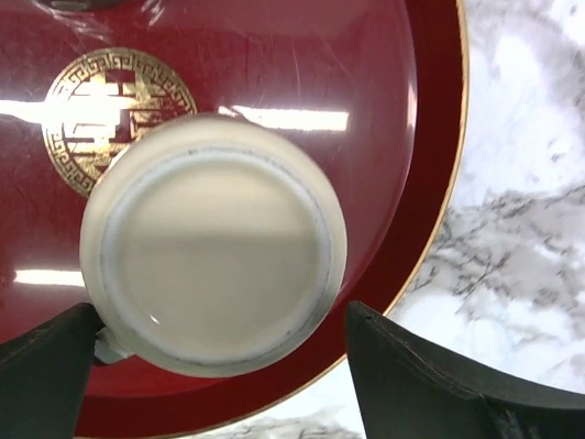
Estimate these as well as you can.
Prompt: Which direction, right or left, would a robot push the red plate seen at (356, 73) to get it to the cream mug?
Response: left

Prompt: vertically in the picture, does the red plate seen at (356, 73) go down or up to reach the cream mug?
Response: down

Prompt: which direction in depth does the cream mug travel to get to the red plate seen at (356, 73): farther from the camera or closer to it?
Response: farther

